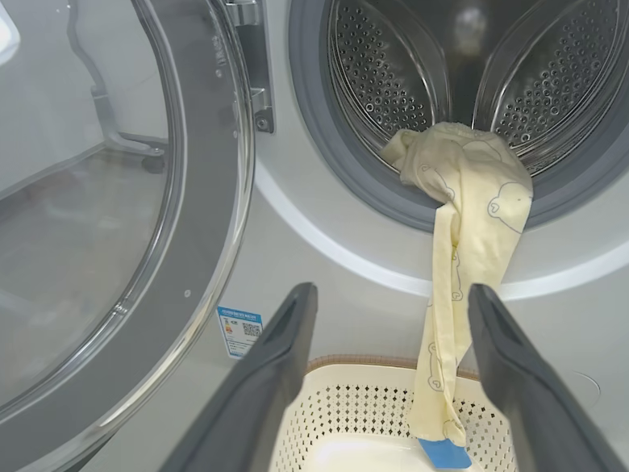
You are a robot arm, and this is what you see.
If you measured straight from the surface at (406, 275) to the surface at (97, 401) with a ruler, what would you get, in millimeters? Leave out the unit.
316
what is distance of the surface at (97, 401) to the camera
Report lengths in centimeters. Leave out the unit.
24.5
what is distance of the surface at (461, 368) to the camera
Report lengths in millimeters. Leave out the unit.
449
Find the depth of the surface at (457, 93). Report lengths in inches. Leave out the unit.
25.7
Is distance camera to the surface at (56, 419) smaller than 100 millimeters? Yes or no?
no
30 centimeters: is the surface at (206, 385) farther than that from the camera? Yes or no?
yes
